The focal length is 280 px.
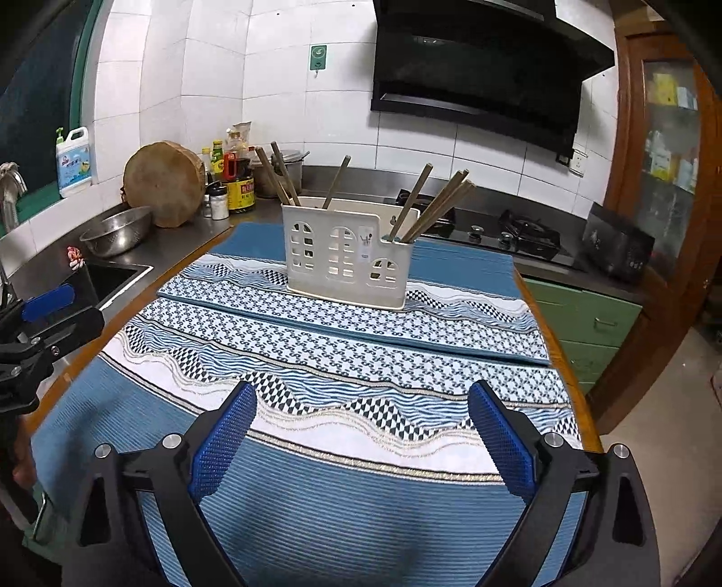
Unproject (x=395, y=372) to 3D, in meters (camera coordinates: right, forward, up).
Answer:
(0.043, 0.321, -0.076)

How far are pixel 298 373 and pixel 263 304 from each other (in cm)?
14.7

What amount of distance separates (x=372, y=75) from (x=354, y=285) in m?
1.03

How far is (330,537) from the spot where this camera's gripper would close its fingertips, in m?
0.15

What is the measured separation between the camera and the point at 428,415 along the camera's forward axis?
0.888 feet

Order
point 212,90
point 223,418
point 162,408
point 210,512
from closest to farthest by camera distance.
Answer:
1. point 223,418
2. point 210,512
3. point 162,408
4. point 212,90

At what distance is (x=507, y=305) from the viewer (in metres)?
0.45

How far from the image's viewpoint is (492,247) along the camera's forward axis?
761mm

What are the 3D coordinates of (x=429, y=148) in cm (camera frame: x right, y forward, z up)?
(29.5, 100.5, 66.8)

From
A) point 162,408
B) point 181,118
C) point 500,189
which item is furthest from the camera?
point 500,189

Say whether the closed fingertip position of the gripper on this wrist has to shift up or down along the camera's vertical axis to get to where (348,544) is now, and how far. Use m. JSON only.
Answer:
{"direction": "down", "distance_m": 0.152}

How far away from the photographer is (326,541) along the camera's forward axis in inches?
6.43

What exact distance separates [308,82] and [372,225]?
105.3 cm

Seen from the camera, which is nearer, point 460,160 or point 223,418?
point 223,418

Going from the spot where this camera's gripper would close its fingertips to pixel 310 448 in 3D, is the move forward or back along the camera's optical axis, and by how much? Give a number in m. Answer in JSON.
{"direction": "forward", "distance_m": 0.106}

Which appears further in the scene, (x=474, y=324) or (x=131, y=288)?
(x=131, y=288)

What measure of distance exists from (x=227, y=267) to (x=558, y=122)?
131.7 cm

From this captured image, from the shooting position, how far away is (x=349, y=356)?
0.34 metres

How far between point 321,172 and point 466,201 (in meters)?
0.65

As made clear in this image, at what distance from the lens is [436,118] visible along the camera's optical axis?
927mm

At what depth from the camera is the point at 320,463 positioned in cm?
22.4

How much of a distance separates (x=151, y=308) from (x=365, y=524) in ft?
1.49

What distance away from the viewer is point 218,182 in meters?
0.78

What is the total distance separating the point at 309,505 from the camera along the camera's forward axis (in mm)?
190

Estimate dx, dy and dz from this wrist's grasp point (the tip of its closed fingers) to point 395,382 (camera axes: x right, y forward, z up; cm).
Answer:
(3.9, 17.5, -4.8)

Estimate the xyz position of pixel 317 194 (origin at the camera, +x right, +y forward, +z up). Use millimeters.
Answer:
(-180, 1116, 485)

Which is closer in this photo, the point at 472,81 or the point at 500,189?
the point at 472,81
